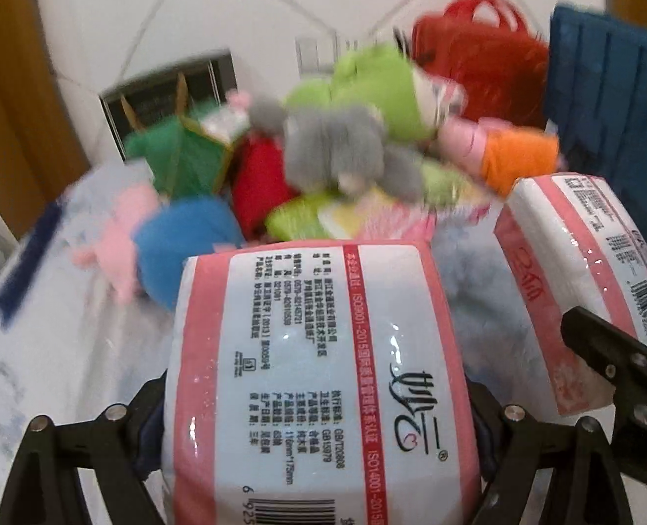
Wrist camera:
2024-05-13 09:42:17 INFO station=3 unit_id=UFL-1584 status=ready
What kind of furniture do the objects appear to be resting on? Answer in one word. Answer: Table
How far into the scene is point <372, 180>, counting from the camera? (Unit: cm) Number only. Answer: 23.4
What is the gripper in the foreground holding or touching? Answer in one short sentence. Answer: It is holding a plastic-wrapped white package with pinkish-red stripes.
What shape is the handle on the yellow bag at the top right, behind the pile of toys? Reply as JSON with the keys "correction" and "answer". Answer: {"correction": "The bag is red, not yellow.", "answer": "looped"}
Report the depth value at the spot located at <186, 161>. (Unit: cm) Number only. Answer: 23.9
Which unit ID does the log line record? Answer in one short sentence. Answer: The unit ID is UFL-1584.
